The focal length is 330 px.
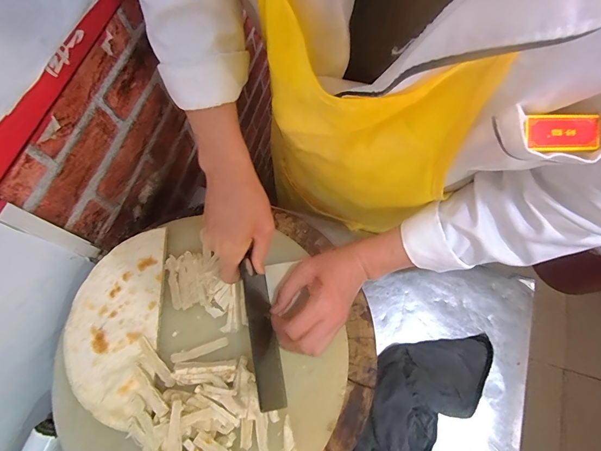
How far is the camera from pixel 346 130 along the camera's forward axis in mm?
283

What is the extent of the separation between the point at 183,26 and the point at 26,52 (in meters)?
0.175

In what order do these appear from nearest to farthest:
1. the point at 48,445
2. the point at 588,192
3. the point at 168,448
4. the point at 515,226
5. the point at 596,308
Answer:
1. the point at 588,192
2. the point at 515,226
3. the point at 168,448
4. the point at 48,445
5. the point at 596,308

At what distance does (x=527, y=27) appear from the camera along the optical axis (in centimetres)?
11.2

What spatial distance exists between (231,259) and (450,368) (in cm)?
35.2

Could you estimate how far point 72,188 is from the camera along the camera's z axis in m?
0.433

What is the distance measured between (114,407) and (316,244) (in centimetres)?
32.3

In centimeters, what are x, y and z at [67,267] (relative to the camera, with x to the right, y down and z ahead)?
(-31.8, 5.7, 45.5)

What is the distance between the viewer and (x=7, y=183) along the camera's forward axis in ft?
1.153

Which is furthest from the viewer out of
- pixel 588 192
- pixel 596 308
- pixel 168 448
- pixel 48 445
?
pixel 596 308

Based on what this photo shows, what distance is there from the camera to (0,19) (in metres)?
0.309

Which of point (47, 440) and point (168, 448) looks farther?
point (47, 440)

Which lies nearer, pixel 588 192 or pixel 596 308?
pixel 588 192

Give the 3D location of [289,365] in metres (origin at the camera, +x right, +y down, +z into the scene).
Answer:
(-0.013, 0.178, 0.425)

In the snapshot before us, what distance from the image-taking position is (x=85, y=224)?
0.469 meters

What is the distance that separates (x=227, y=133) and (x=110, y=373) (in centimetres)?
32.0

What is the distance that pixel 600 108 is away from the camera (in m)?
0.215

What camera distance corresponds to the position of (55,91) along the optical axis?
0.378m

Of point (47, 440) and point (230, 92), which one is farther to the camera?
point (47, 440)

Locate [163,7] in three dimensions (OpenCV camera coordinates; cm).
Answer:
(-12.4, -19.7, 30.1)

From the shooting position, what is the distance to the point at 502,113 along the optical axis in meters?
0.210

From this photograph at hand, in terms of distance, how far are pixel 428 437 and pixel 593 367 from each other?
1278 mm

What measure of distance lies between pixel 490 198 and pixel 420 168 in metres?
0.098
